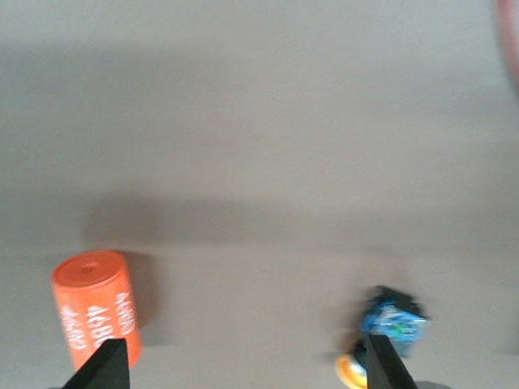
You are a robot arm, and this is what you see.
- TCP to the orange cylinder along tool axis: 9.6 centimeters
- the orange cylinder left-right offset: left by 10.8 centimeters
